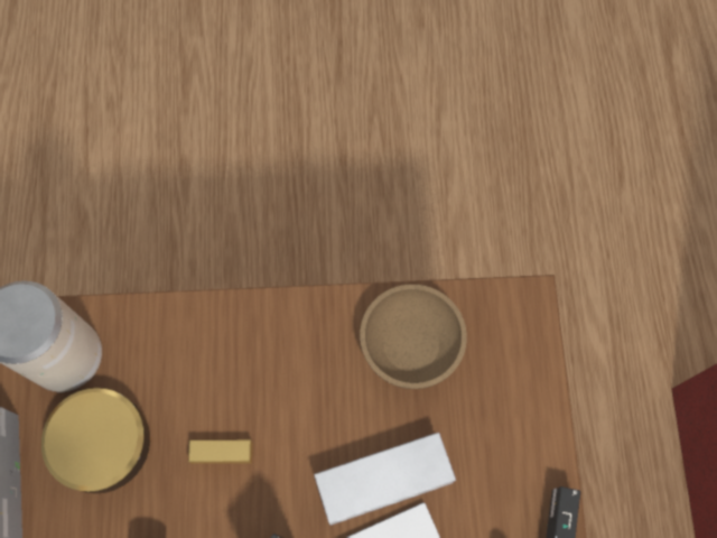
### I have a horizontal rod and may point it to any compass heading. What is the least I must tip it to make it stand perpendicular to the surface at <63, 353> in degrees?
0

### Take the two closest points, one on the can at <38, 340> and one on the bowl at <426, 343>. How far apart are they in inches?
9.0

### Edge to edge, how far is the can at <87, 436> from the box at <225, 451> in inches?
1.4

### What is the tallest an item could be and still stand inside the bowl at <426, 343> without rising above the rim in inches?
1.2

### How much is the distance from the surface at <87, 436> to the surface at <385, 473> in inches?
9.8

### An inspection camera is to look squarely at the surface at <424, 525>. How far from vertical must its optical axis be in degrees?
0

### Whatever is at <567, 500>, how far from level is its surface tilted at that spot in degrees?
0

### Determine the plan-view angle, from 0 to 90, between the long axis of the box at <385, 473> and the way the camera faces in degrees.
71

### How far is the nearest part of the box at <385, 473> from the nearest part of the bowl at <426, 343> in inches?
1.6

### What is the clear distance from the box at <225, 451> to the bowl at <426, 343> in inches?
4.7

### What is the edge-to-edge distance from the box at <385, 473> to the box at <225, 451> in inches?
2.2

